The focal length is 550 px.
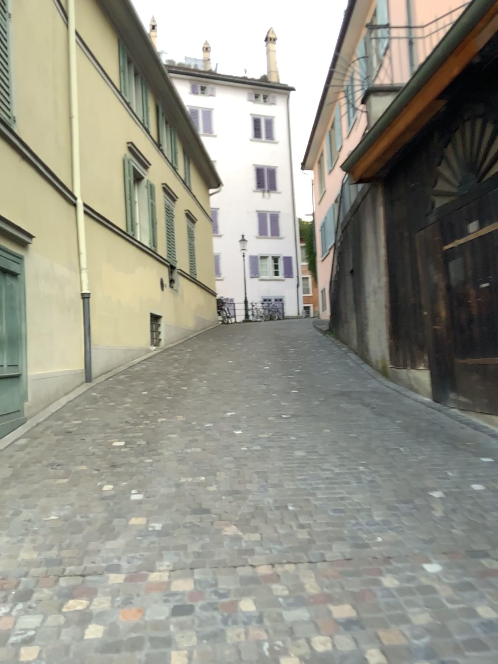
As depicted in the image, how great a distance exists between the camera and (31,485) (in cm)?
398

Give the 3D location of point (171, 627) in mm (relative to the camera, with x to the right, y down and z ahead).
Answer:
(-329, 1242, 2297)

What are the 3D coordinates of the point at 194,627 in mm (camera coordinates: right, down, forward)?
(-231, 1241, 2295)

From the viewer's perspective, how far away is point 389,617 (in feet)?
7.64

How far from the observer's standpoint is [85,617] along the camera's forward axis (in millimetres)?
2371

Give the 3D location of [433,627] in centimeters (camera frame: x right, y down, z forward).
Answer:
(75, 122, 226)

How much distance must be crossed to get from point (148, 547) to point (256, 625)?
0.91 meters

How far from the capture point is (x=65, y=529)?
324 cm

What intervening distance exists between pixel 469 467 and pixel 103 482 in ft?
9.14

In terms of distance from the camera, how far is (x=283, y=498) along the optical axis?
371 centimetres

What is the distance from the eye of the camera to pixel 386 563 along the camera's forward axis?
279 centimetres

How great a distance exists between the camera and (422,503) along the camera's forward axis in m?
3.58

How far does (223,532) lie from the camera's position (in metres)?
3.19

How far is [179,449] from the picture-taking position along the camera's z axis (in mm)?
4883
